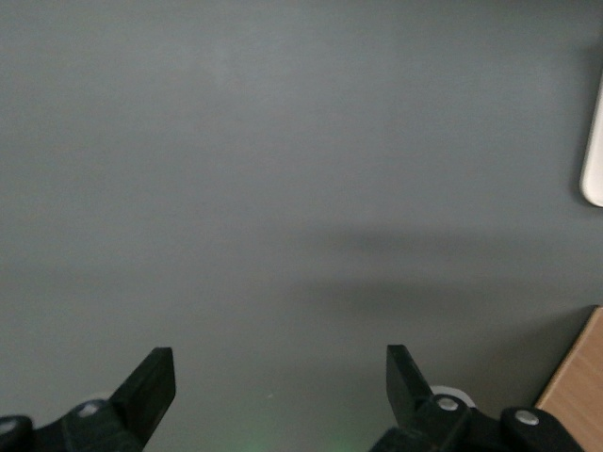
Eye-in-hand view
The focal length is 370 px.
The depth of the surface at (583, 395) is 488 millimetres.
From where the picture was taken, the surface at (288, 224) is about 510 millimetres away.
In camera coordinates, the surface at (103, 285) has a depth of 544 millimetres.
In camera coordinates, the surface at (460, 18) has a depth of 439 millimetres.
The surface at (420, 326) appears at a camera distance of 542 millimetres.
From where the picture was taken, the surface at (169, 261) is about 530 millimetres away.
The vector from the surface at (56, 37) to the surface at (460, 18) has a length of 503 millimetres.
